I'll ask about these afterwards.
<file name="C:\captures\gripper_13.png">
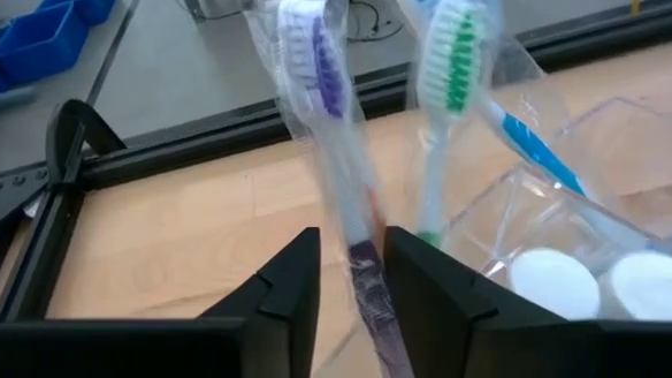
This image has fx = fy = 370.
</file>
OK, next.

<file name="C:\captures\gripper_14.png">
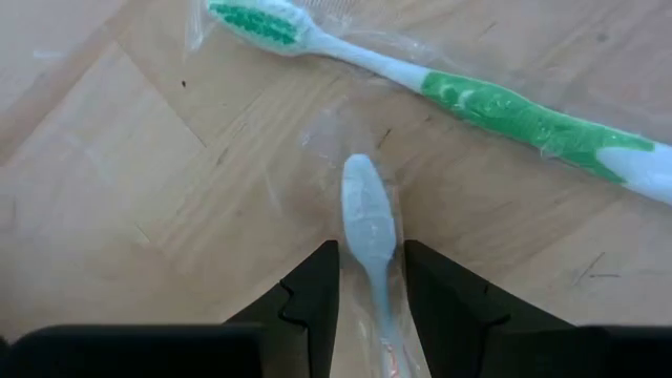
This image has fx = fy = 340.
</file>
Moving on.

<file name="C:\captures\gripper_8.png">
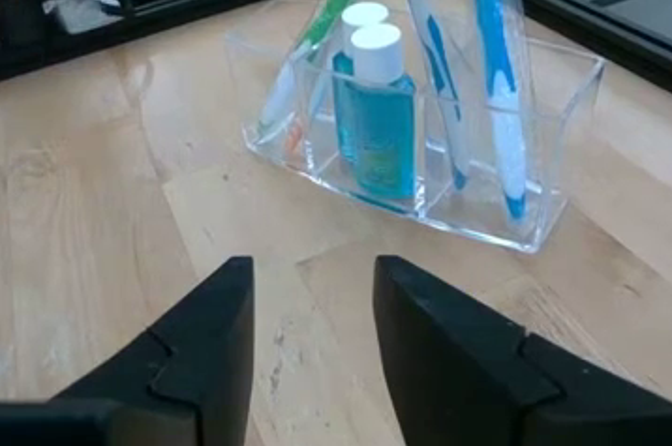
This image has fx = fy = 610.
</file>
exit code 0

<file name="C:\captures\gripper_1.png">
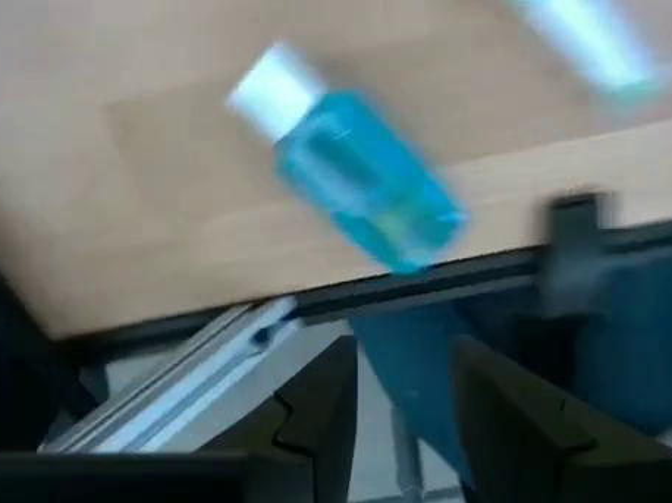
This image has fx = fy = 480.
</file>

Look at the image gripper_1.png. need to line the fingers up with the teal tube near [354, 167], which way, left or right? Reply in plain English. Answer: To bring the tool in line with the teal tube near [354, 167], nudge it left.
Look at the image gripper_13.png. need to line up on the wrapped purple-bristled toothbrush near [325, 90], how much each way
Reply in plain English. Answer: The lateral and vertical move bringing the gripper in line with the wrapped purple-bristled toothbrush near [325, 90] is 0.008 metres left and 0.044 metres up.
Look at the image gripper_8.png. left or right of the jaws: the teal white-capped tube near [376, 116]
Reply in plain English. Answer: Relative to the end effector, the teal white-capped tube near [376, 116] falls on the right.
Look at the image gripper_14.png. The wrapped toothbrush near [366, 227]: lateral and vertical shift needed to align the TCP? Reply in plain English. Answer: The end effector points straight at the wrapped toothbrush near [366, 227] after shifting 0.002 metres left and 0.013 metres up.
